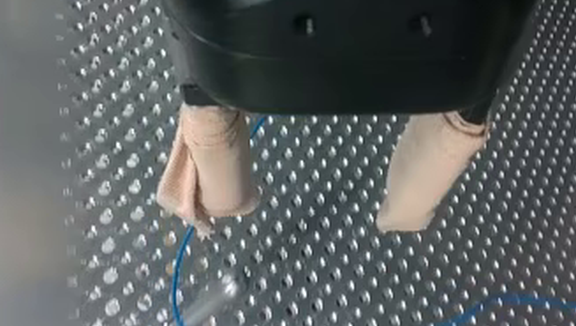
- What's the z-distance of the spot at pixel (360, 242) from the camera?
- 0.423 metres
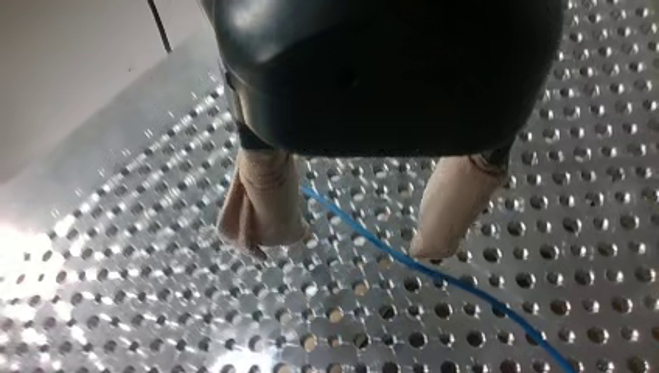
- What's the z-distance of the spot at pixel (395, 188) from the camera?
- 0.276 metres
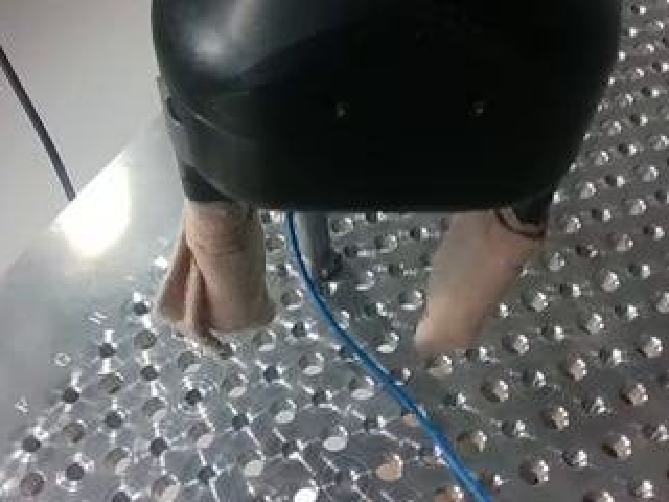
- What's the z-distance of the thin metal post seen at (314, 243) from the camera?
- 0.236 metres
